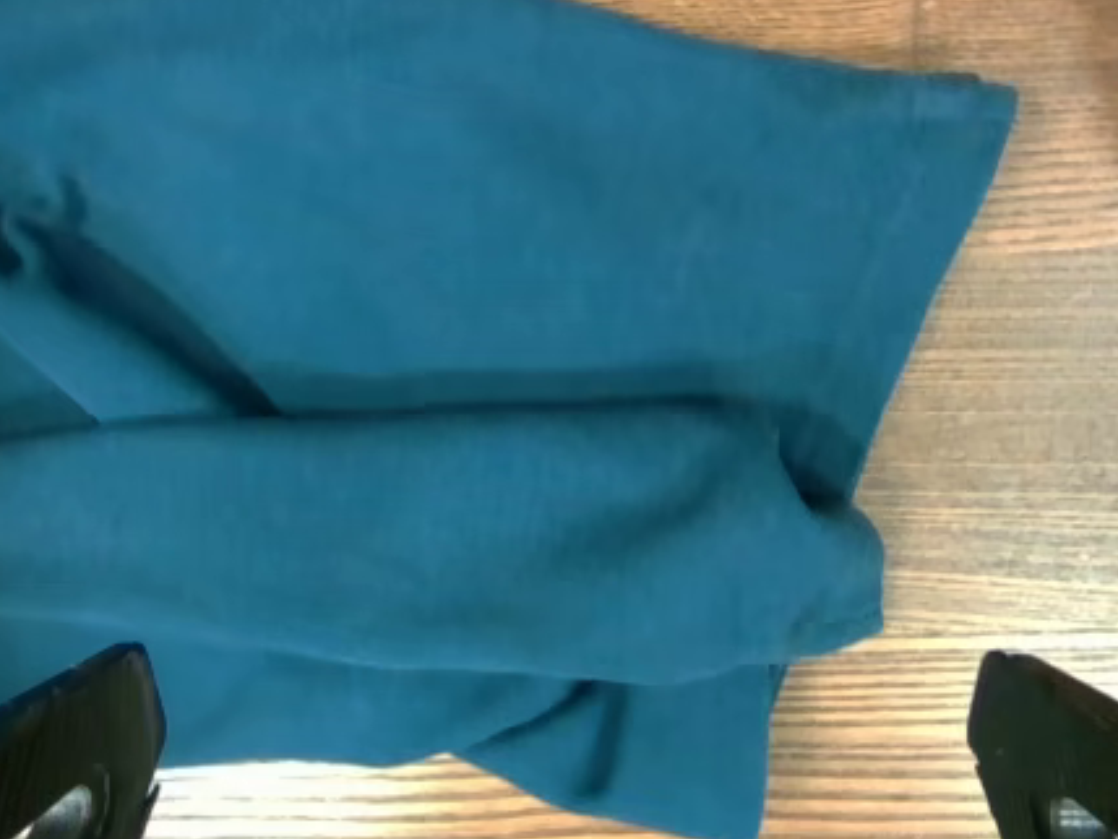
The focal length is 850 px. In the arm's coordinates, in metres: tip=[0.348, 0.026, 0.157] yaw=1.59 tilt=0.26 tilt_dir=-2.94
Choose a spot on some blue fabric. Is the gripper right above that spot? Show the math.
Blue fabric: at (345, 287)
Spot straight below the gripper: (611, 409)
Offset right in the picture ≈ -0.082 m
Offset up in the picture ≈ 0.034 m
Picture right, in the arm's axes = (cos(yaw), sin(yaw)) = (cos(1.59), sin(1.59)) = (-0.019, 1.000)
Picture up, in the arm's axes = (-sin(yaw), cos(yaw)) = (-1.000, -0.019)
Move = offset right × picture right + offset up × picture up = -0.082 × (-0.019, 1.000) + 0.034 × (-1.000, -0.019) = (-0.032, -0.083) m
Target = tip + move = (0.348, 0.026) + (-0.032, -0.083) = (0.316, -0.057) m
Distance to move = √((-0.032)² + (-0.083)²) = 0.089 m
Lined up (within 0.02 m)? 0.089 ≥ 0.02, so no
